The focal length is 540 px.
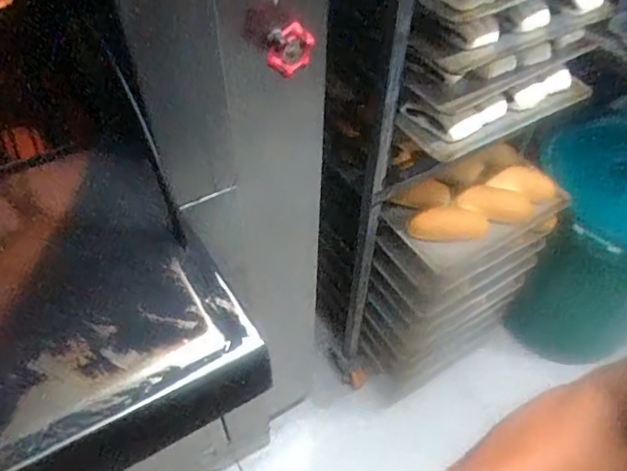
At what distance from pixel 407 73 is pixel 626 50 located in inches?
17.52

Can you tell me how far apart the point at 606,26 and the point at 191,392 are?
82.3cm

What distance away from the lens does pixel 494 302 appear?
3.796 ft

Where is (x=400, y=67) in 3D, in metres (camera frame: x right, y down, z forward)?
(0.115, -0.222, 0.715)

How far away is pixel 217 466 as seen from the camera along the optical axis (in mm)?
1236

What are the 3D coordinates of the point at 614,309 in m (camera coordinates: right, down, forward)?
(0.713, 0.175, 1.283)

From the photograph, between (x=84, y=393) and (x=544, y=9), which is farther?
(x=544, y=9)

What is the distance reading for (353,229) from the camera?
1002 mm

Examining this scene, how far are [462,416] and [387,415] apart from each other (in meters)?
0.19

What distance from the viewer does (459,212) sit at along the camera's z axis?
932 millimetres

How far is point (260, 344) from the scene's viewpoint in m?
0.41

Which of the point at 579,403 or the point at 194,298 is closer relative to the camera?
the point at 579,403

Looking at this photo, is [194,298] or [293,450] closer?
[194,298]

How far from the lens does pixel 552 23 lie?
2.483 ft

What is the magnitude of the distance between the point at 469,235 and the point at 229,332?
0.63m

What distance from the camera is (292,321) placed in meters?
1.28

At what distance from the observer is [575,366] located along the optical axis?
1431 mm

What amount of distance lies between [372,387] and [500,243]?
0.56m

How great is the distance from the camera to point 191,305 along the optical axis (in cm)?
42.8

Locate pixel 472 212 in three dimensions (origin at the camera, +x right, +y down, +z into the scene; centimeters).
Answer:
(27.5, -4.0, 93.2)

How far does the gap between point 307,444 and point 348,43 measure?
98.2 cm

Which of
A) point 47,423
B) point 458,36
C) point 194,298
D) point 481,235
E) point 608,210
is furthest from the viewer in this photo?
point 608,210

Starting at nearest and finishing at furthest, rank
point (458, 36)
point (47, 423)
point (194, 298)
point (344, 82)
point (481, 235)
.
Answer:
point (47, 423) → point (194, 298) → point (458, 36) → point (344, 82) → point (481, 235)
